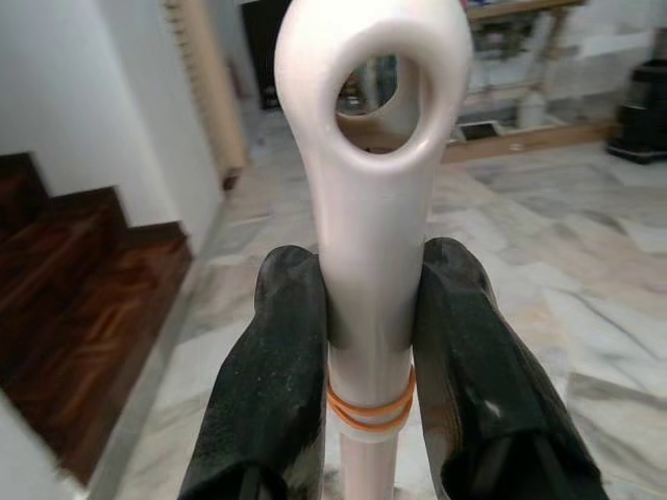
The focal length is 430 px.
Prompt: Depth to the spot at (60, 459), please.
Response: 0.802 meters.

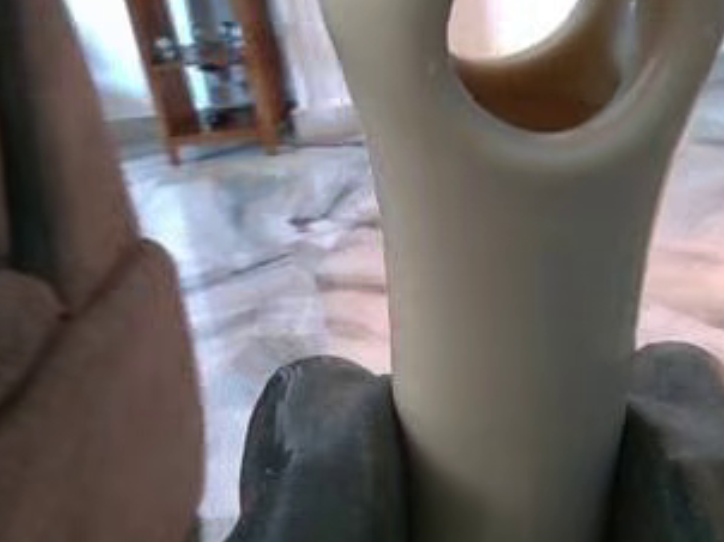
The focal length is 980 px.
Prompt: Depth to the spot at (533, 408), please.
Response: 0.077 meters.

